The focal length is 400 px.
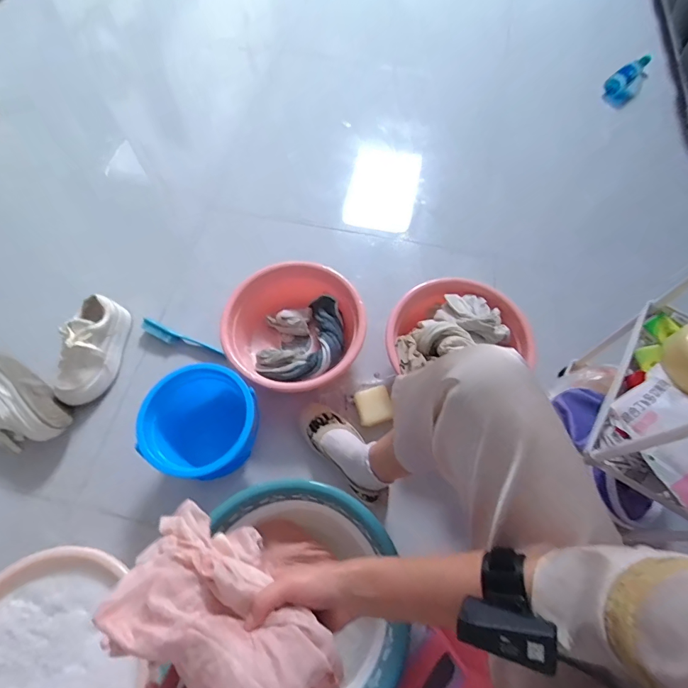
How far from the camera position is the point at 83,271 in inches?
63.11

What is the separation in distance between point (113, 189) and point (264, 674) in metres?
2.039

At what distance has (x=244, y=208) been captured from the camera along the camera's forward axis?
155.5 centimetres

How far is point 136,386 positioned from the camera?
0.922 meters

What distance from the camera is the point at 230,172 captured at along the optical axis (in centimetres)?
179.1

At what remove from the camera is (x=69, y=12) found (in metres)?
1.943

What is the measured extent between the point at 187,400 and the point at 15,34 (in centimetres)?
200.5

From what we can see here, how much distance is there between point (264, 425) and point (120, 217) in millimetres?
1373

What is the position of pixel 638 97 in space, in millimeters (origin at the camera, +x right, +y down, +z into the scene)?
(1103, -923, 1511)

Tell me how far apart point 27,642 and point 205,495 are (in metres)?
0.330

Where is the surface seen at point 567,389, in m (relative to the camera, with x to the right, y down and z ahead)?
(0.446, 0.090, 0.804)

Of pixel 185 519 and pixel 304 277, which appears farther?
pixel 304 277

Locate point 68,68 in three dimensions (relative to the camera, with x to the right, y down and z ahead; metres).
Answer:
(-1.362, -1.362, 1.996)

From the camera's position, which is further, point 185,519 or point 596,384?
point 596,384

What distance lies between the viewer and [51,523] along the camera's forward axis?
80.4cm

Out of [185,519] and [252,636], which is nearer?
[252,636]

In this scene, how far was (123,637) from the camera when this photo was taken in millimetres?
365

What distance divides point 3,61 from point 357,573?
2330mm

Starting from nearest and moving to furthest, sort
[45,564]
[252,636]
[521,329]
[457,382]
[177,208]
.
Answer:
[252,636] < [457,382] < [45,564] < [521,329] < [177,208]

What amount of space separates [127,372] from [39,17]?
1.963m

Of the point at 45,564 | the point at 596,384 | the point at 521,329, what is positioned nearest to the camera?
the point at 45,564

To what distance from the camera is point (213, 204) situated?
1689 mm

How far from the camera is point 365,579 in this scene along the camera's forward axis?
1.273 ft
